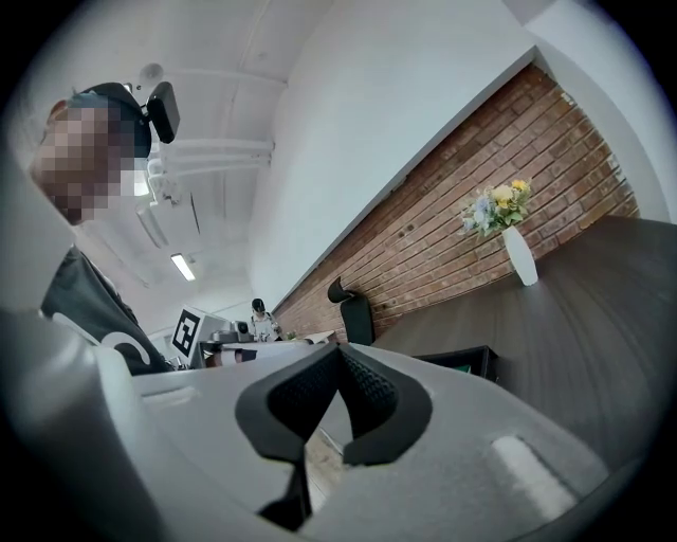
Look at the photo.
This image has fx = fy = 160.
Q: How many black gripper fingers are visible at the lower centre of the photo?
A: Two black gripper fingers are visible.
Q: How far apart, point to point, are the spot at (382, 200) and the container near (465, 363)?
A: 857 mm.
Q: How far does the camera sit from the spot at (382, 200)?
A: 869 mm.
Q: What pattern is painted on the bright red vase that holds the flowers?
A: The vase is white, not red, and appears plain.
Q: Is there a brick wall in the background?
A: Yes, there is.
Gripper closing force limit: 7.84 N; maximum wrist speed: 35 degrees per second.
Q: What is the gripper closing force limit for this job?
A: 7.84 N.
